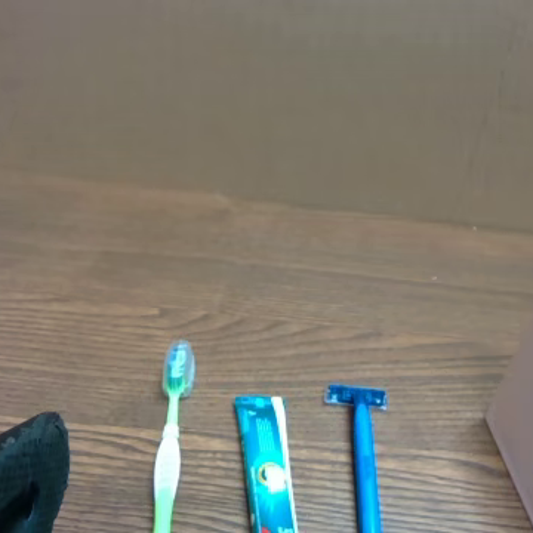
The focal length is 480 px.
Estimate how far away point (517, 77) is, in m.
0.540
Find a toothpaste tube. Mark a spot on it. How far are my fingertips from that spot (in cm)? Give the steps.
Where the fingertips would meet: at (303, 438), depth ~ 9.5 cm
Toothpaste tube: at (262, 415), depth ~ 30.1 cm
Forward = object depth - fingertip depth = 30.1 - 9.5 = 20.6 cm
Right of the fingertips ~ -2.8 cm
Down from the fingertips ~ 5.8 cm
Distance = sqrt(forward**2 + right**2 + down**2) = sqrt(20.6**2 + (-2.8)**2 + 5.8**2) = 21.6 cm
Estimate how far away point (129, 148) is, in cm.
57.4
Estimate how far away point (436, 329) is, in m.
0.424
